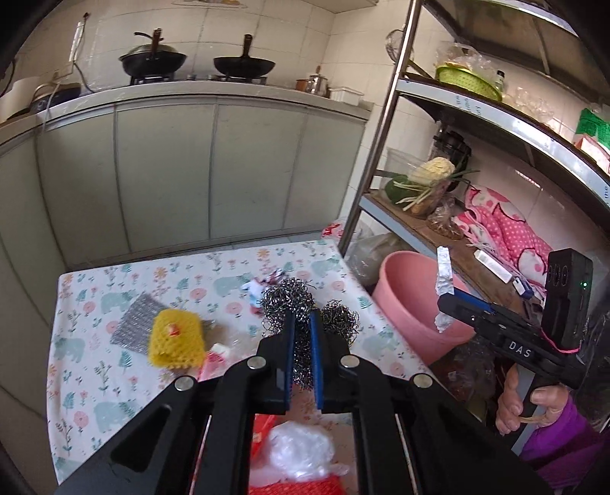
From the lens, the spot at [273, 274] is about 0.362 m away.
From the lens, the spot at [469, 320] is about 0.161 m away.
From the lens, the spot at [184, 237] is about 1.001 m away.
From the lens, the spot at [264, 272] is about 0.384 m away.
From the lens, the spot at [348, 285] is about 0.394 m away.
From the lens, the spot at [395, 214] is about 0.623 m away.
